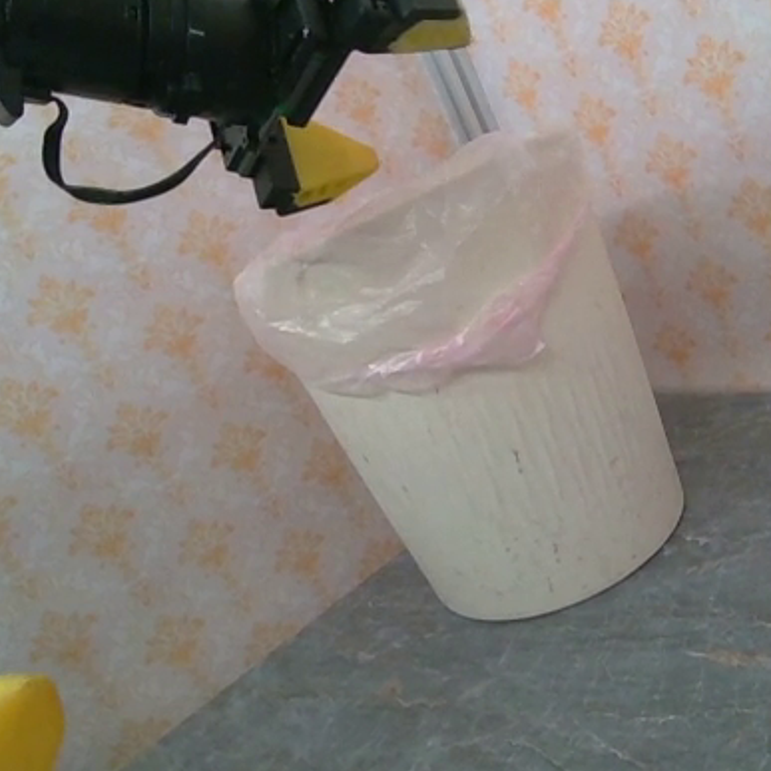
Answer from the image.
How far is the thin pink liner at pixel (447, 339) from the end of the gripper fingers?
38.0 cm
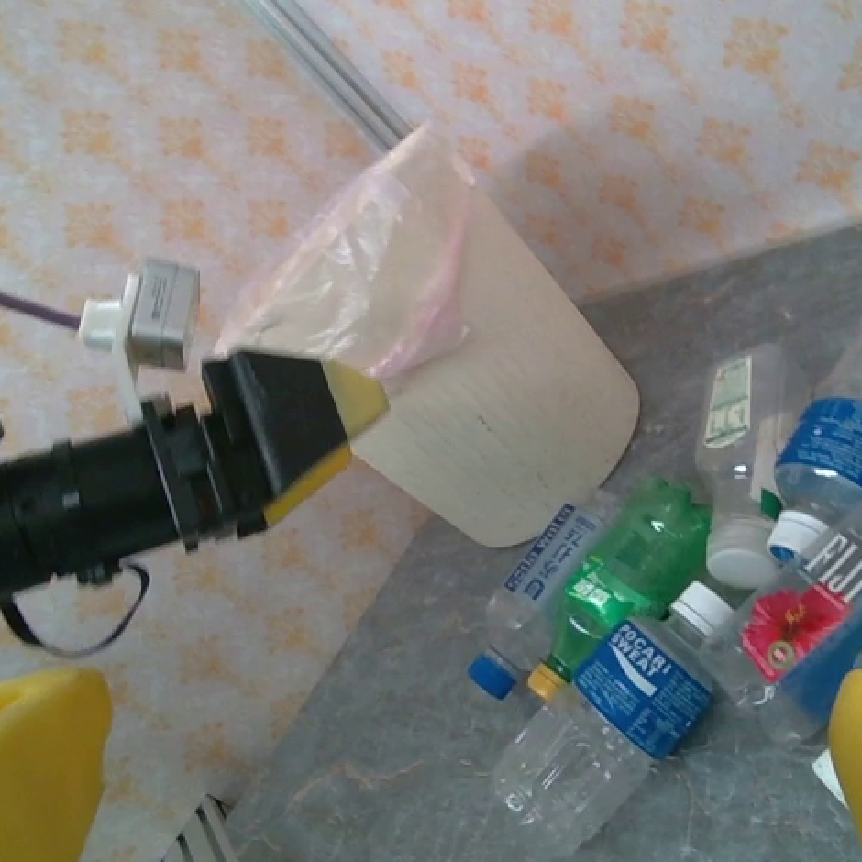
How far is the green bottle at pixel (629, 569) from the end of the gripper fingers?
35.9 cm
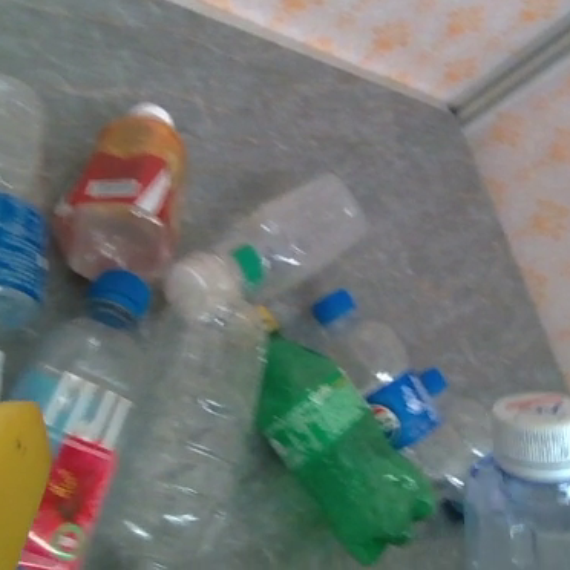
How far is the orange bottle at pixel (121, 198) from the end of the gripper fingers?
24.3 cm
